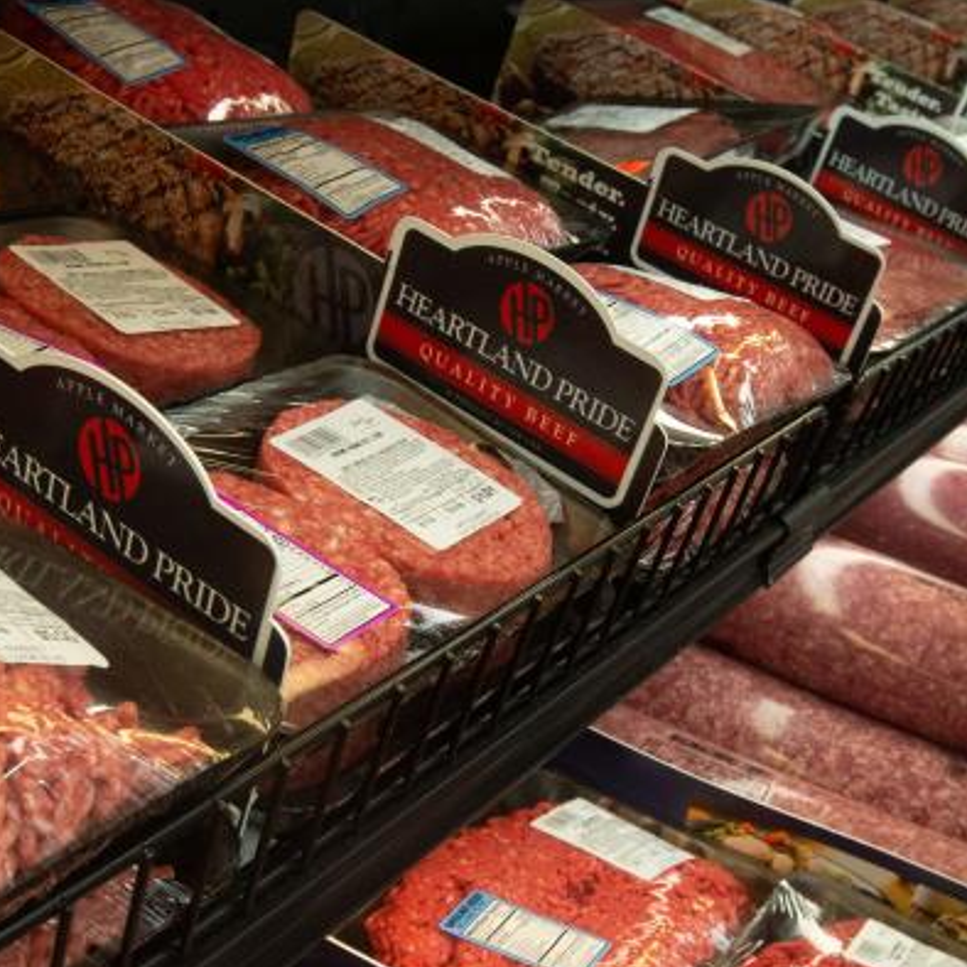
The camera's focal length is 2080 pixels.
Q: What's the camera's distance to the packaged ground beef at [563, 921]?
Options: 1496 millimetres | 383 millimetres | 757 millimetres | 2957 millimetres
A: 757 millimetres
